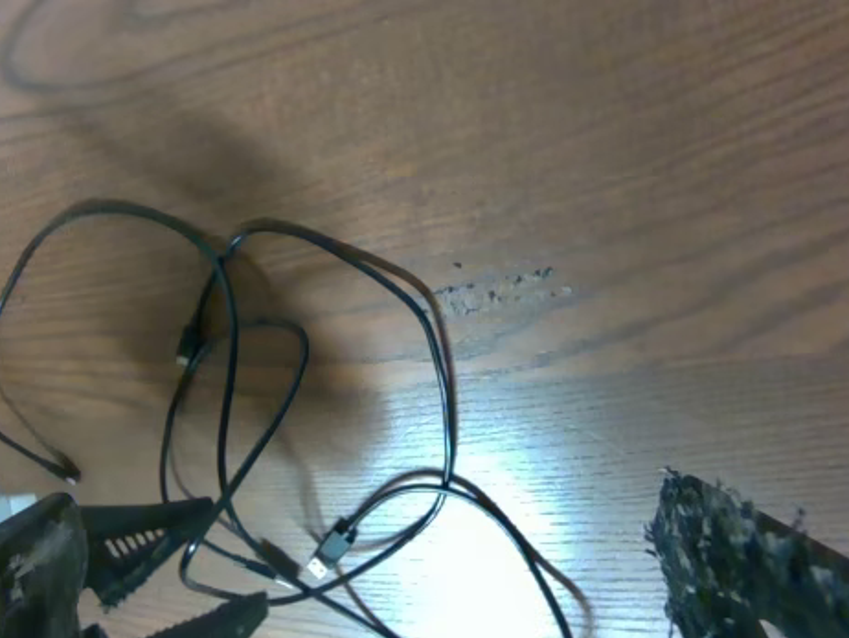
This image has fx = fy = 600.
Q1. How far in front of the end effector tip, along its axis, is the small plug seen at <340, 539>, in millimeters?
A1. roughly 208 millimeters

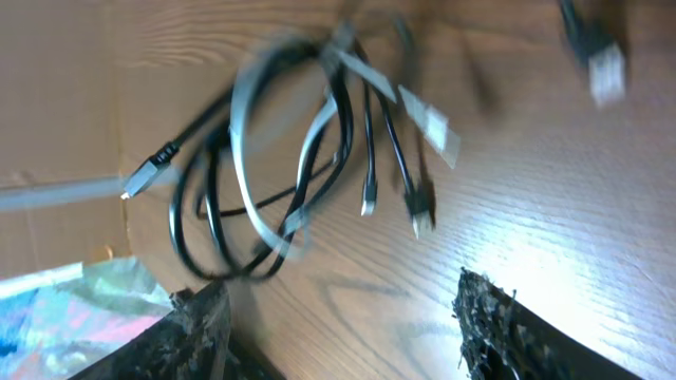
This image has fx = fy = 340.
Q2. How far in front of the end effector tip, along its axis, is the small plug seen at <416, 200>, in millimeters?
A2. roughly 156 millimeters

